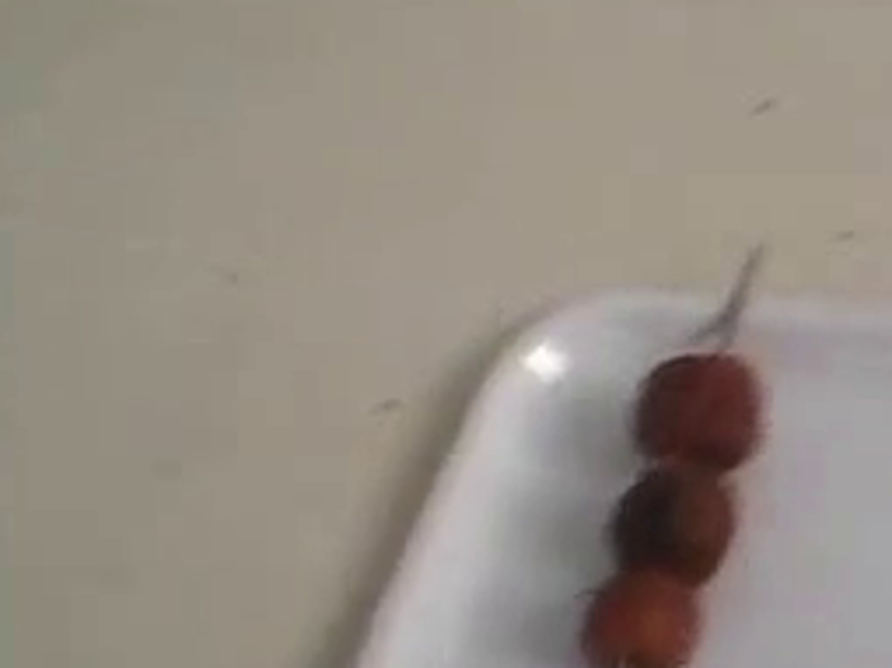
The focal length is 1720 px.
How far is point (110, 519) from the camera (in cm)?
40.4
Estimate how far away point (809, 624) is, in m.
0.345
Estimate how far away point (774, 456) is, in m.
0.372
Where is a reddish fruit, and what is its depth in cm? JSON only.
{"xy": [697, 400], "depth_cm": 36.0}
